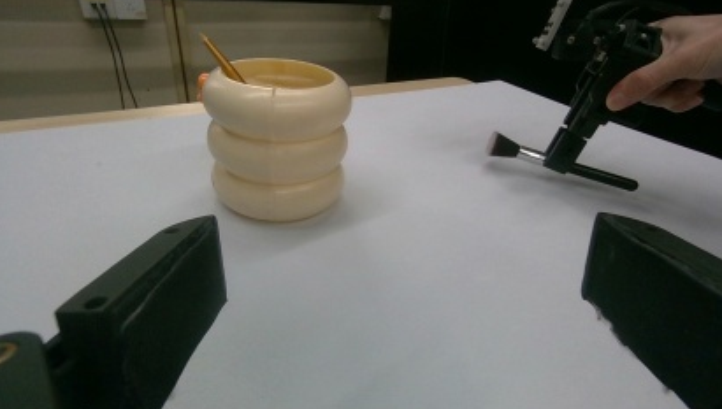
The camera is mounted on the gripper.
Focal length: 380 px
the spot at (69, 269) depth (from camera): 22.7 centimetres
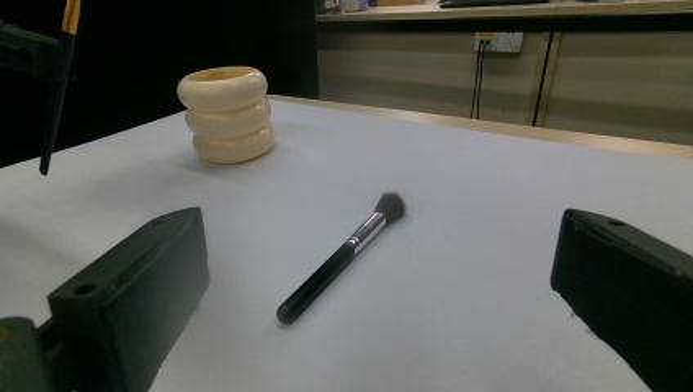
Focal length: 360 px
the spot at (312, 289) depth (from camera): 23.2 centimetres
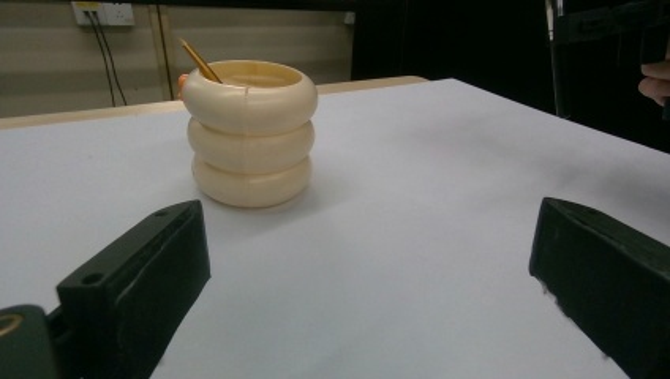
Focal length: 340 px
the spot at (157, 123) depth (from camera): 39.7 centimetres
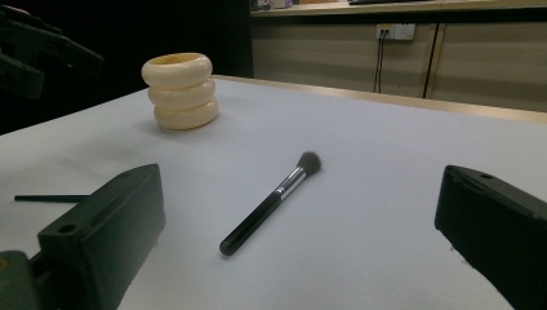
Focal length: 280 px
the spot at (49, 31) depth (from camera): 29.0 centimetres
